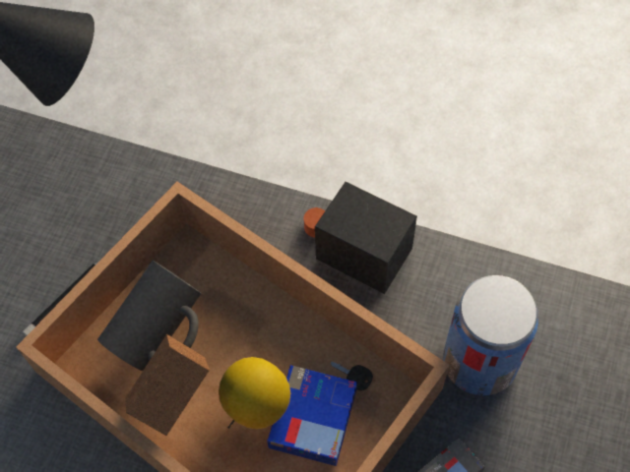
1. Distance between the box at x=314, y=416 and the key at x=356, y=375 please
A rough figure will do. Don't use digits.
Eight centimetres.
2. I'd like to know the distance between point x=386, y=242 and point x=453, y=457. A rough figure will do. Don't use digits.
Twenty-four centimetres.
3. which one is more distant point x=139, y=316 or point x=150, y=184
Point x=150, y=184.
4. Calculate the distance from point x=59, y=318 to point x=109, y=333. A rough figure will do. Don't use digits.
Six centimetres.
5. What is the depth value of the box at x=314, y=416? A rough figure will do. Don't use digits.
One hundred one centimetres.
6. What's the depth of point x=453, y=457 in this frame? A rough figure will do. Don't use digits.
Ninety-seven centimetres.
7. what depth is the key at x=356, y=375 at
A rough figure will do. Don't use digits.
One hundred six centimetres.
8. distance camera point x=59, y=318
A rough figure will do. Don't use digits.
One hundred three centimetres.
